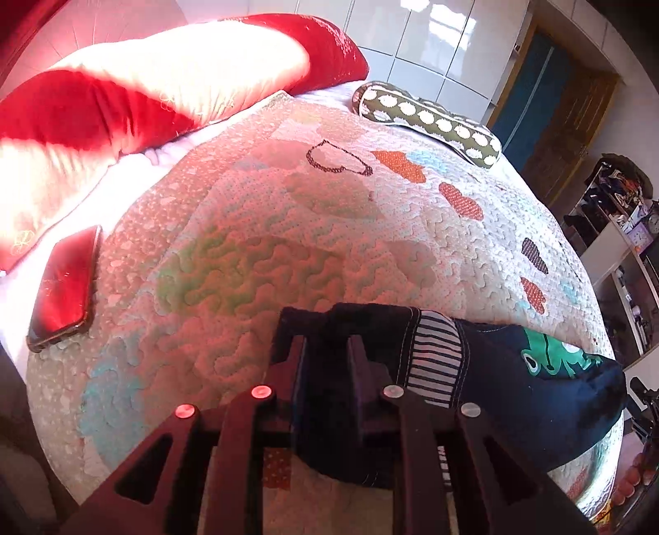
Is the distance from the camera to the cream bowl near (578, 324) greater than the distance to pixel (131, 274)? can't see any cream bowl
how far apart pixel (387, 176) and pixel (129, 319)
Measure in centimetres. 36.4 centimeters
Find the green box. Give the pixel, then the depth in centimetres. no green box in this image
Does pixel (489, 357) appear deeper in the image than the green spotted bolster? no
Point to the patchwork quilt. (330, 231)
